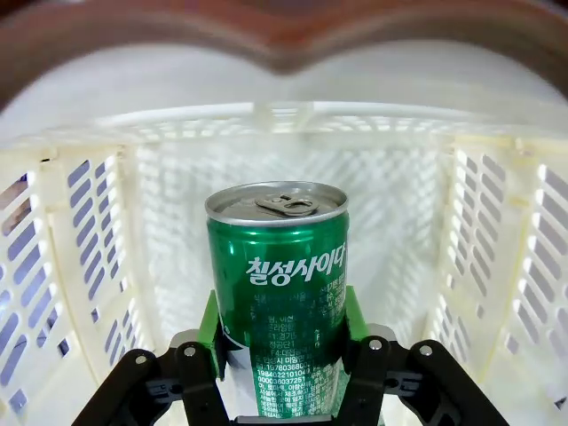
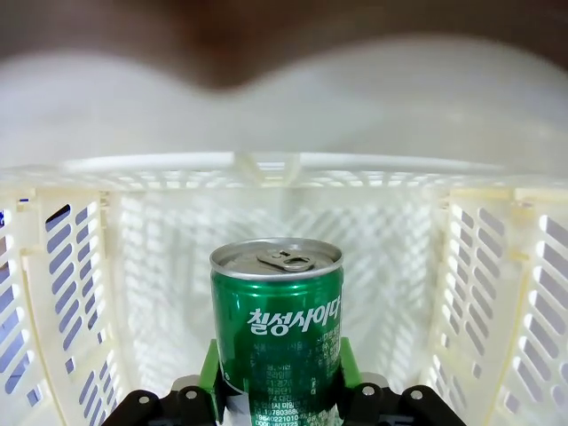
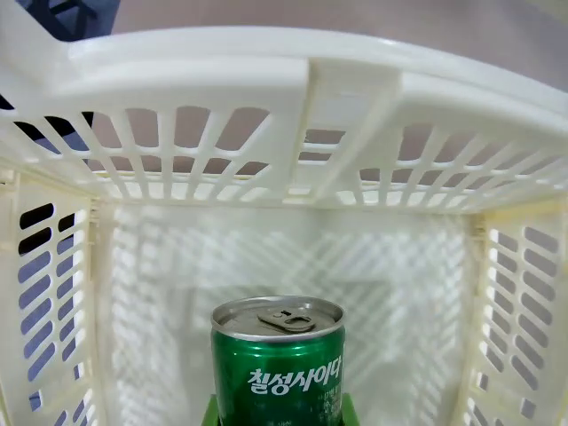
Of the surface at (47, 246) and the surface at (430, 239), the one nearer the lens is the surface at (47, 246).
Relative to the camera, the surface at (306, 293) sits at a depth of 0.182 m.
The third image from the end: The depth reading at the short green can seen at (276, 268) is 0.099 m.
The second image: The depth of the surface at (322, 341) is 0.096 m.
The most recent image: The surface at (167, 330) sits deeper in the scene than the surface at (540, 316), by 0.074 m.
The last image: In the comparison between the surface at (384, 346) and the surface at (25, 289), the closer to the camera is the surface at (25, 289).
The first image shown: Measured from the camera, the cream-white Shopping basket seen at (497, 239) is 0.150 m away.
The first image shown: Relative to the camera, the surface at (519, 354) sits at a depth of 0.122 m.
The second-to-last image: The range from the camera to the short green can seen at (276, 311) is 0.090 m.
